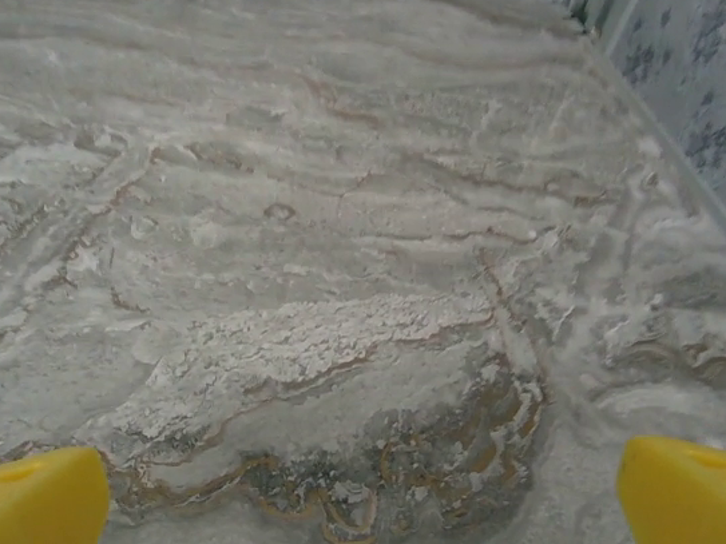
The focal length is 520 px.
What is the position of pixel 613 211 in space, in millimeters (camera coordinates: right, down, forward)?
(133, -32, 278)

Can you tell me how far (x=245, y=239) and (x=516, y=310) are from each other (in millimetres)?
124

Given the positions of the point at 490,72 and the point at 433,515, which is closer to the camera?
the point at 433,515

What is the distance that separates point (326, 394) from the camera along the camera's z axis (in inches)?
7.57

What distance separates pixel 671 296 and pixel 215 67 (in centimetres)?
28.5

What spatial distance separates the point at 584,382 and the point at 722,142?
271mm

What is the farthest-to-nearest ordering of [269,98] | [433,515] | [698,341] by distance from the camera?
[269,98] → [698,341] → [433,515]

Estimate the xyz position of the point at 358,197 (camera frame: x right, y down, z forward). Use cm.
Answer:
(-0.2, -3.8, 26.3)

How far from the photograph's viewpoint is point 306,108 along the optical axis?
306mm

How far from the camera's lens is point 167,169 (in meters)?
0.260

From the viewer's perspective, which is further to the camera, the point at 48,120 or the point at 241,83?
the point at 241,83

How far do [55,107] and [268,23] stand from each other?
159mm

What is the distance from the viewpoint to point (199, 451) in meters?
0.174

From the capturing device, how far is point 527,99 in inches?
13.45

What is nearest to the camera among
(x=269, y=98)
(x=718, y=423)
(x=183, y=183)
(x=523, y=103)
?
(x=718, y=423)

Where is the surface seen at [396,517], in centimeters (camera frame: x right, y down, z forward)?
(1.1, 7.9, 16.8)

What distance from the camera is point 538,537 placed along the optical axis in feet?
0.553

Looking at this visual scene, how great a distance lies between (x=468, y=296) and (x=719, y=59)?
0.958ft

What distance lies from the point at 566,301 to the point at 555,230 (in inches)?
1.79

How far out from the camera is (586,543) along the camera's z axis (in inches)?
6.67

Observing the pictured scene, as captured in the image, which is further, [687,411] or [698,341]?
[698,341]

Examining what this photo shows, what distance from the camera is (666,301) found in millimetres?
241

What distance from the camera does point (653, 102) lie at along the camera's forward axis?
439 millimetres
